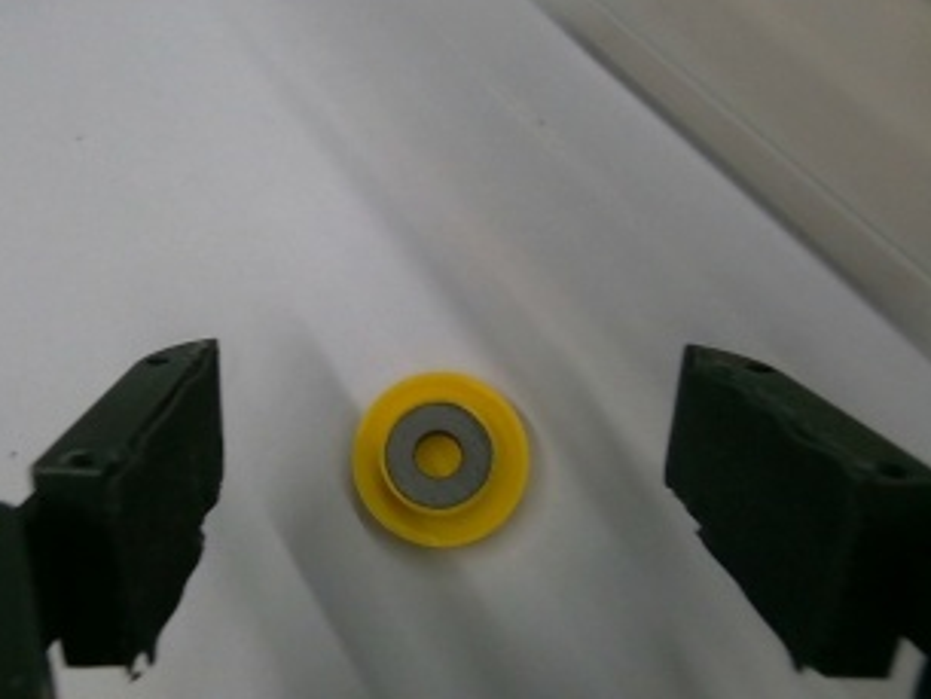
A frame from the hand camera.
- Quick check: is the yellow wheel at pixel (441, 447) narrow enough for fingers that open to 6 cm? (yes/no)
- Yes.
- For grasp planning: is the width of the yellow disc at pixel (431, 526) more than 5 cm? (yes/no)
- No.
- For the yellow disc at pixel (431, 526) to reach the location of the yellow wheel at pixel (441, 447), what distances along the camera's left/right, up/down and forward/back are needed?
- Right: 0.2 cm, up: 1.2 cm and forward: 0.5 cm.
